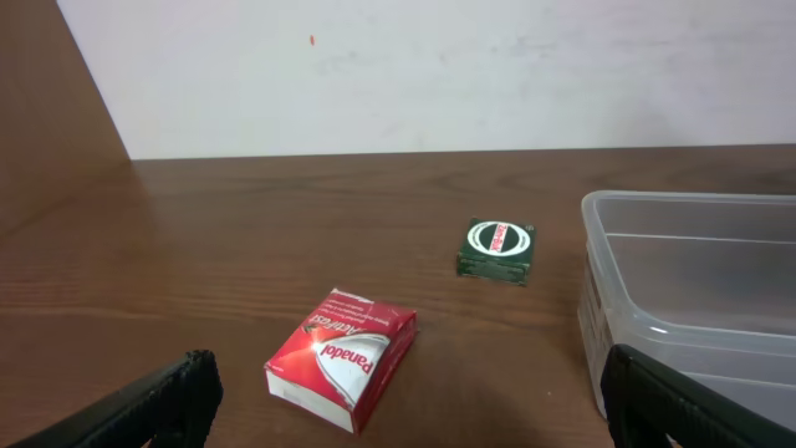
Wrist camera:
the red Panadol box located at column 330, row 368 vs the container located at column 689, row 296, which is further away The container.
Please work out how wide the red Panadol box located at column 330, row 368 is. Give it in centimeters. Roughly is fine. Approximately 7 centimeters.
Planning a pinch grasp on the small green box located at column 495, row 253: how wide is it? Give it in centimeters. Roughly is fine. Approximately 6 centimeters.
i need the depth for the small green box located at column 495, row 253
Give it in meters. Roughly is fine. Approximately 0.35 meters.
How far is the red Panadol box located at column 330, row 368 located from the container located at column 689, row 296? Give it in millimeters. Approximately 286 millimeters.
